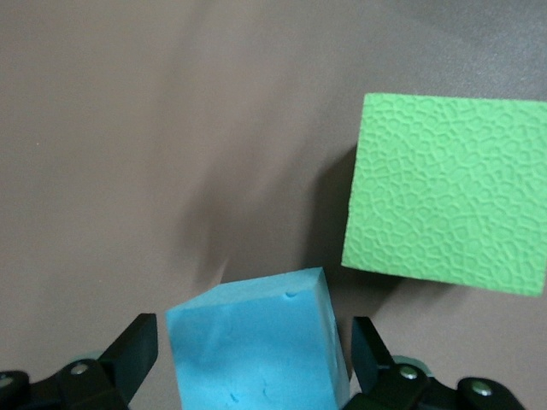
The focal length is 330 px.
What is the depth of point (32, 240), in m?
0.21
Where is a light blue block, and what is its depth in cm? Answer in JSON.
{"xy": [255, 342], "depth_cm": 11.7}
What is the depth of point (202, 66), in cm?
19.0
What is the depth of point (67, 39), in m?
0.21
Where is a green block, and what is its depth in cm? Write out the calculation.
Position in the image: (449, 198)
Edges: (441, 281), (465, 98)
Span in pixels = sqrt((465 - 441)^2 + (281 - 98)^2) = 185 px
Actual span: about 6.0 cm
Distance = focal length * actual span / span in pixels = 330 * 6.0 / 185 = 10.7 cm
